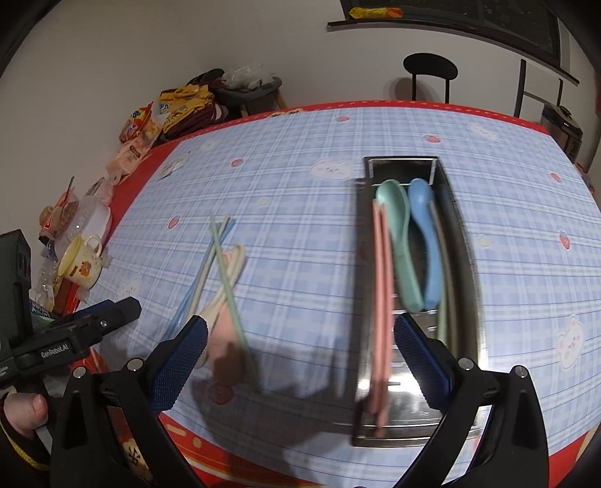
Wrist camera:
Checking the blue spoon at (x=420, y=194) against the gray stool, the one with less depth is the blue spoon.
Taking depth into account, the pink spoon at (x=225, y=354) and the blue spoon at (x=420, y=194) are 26 centimetres apart.
